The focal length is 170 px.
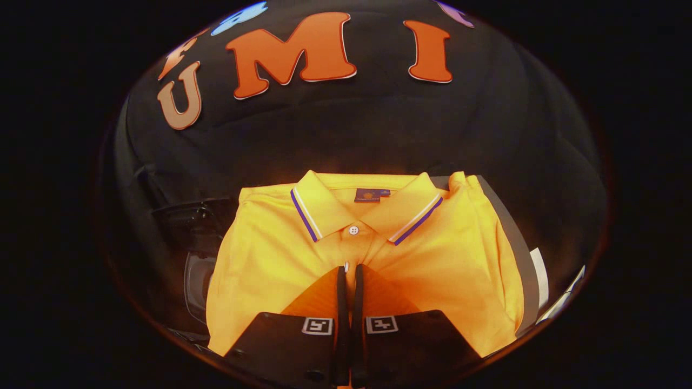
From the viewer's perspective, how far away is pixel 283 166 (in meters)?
0.662

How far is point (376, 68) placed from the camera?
388 mm

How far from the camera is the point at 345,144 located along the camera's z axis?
61.0cm

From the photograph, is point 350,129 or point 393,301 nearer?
point 393,301

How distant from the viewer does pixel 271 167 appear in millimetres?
658

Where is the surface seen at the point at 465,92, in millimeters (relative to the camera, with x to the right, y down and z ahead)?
(432, -454, 422)

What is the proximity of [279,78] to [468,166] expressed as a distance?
35.16 inches

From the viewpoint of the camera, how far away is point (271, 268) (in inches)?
6.11

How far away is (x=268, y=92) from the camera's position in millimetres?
421

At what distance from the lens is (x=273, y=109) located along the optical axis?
0.478 metres

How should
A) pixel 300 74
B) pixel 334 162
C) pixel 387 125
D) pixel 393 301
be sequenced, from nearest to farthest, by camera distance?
pixel 393 301 < pixel 300 74 < pixel 387 125 < pixel 334 162

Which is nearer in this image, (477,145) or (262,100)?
(262,100)

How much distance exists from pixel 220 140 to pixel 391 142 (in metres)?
0.697

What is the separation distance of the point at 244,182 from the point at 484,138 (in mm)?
1142

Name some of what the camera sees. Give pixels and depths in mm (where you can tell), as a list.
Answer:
- grey board [511,237]
- collar button [353,231]
- shirt [281,253]: 168 mm

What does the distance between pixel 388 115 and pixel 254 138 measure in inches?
19.70

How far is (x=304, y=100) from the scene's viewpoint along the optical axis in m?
0.467

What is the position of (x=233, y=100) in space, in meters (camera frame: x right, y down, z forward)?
(-0.423, -0.400, 0.412)
